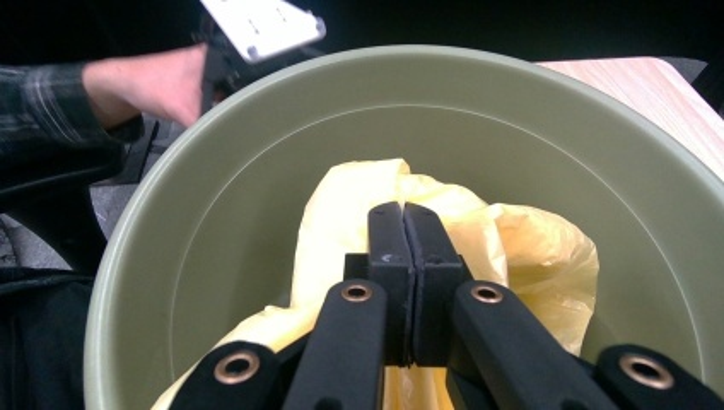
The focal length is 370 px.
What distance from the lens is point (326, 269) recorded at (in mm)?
109

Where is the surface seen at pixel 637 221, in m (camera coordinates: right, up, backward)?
(0.122, -0.007, -0.163)

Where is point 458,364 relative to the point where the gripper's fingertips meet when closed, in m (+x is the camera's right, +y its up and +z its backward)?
(0.010, -0.024, 0.042)

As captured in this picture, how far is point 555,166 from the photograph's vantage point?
19.3 cm

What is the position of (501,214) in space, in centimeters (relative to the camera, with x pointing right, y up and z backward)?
(4.2, -0.3, -11.1)

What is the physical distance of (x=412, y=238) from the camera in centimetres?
8.8

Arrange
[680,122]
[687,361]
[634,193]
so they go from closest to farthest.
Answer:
[687,361], [634,193], [680,122]

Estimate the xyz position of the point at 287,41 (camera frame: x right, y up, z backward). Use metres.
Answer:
(-0.051, 0.113, -0.257)

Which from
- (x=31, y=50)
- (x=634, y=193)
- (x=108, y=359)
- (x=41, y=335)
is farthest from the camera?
(x=31, y=50)

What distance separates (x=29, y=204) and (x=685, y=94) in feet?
2.593

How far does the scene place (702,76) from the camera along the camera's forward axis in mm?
1266

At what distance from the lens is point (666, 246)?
15.2 centimetres

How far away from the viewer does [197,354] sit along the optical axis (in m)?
0.145

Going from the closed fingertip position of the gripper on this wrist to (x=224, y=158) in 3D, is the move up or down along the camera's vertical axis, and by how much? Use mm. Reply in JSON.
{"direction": "up", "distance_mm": 28}

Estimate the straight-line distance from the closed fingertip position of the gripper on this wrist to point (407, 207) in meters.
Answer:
0.010

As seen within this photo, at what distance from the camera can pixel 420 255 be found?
3.13 inches

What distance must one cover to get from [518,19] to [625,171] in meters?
1.158

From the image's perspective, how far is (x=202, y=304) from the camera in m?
0.157

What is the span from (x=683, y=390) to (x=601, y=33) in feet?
4.820

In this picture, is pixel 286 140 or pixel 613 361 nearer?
pixel 613 361

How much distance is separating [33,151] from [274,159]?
31.7cm

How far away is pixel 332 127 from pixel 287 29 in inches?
3.98

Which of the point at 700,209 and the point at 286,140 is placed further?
the point at 286,140

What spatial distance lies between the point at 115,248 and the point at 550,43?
1.389m

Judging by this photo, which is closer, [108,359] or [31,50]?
[108,359]

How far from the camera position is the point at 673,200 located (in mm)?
148

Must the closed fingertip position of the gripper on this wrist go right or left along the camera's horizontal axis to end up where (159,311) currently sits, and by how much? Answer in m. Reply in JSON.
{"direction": "left", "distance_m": 0.081}
